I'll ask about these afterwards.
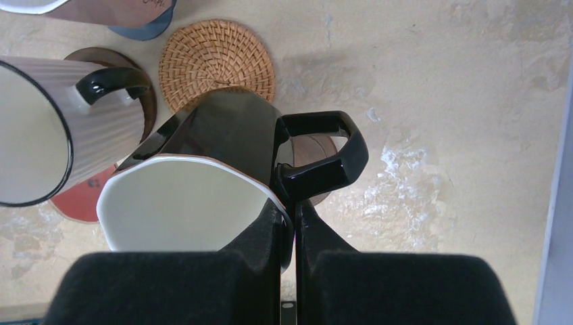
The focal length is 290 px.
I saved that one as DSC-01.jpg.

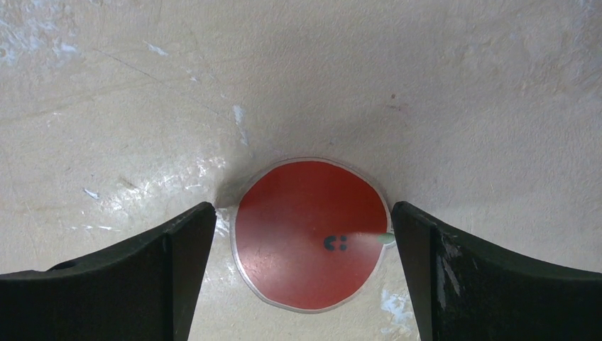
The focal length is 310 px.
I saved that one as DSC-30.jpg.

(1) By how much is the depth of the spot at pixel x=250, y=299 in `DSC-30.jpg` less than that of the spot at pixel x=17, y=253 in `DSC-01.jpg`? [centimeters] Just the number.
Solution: 14.2
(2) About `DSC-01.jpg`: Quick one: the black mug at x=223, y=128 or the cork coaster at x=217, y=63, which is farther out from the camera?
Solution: cork coaster
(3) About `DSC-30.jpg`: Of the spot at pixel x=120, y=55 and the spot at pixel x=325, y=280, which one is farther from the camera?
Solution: spot at pixel x=325, y=280
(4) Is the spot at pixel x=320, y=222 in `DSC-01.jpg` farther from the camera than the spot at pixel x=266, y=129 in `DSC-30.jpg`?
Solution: No
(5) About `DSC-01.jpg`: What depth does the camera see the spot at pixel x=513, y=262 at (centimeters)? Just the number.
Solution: 30.7
